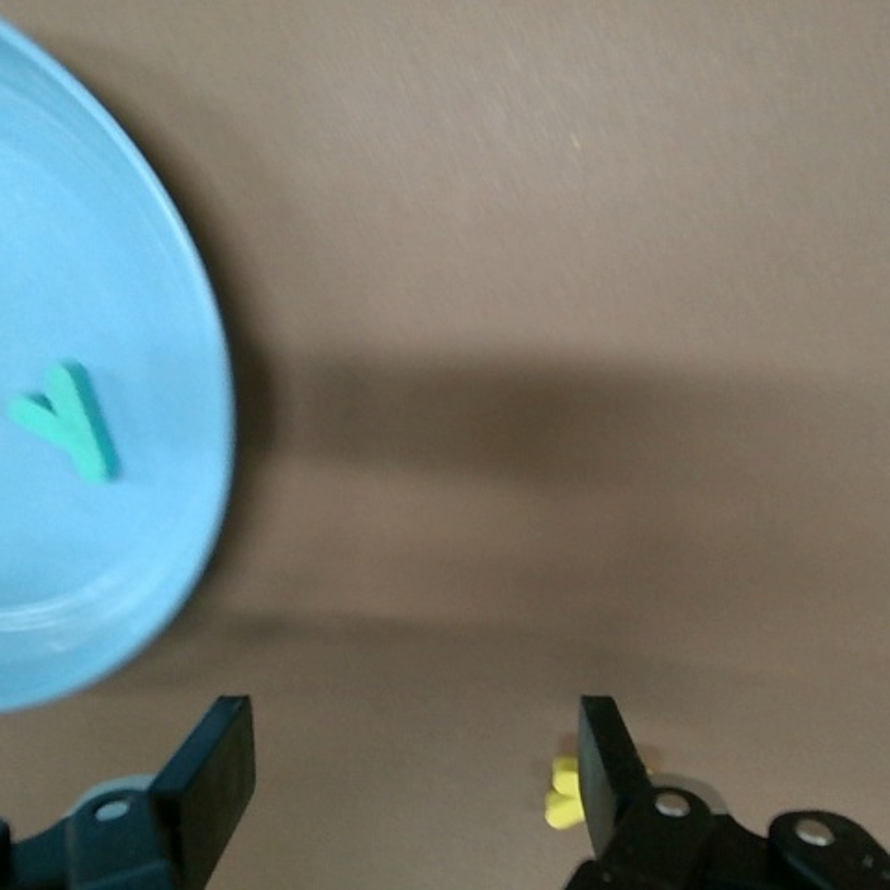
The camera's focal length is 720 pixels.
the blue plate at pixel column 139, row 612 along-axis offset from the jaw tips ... 4 cm
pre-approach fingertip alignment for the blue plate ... left: 8 cm, then up: 1 cm
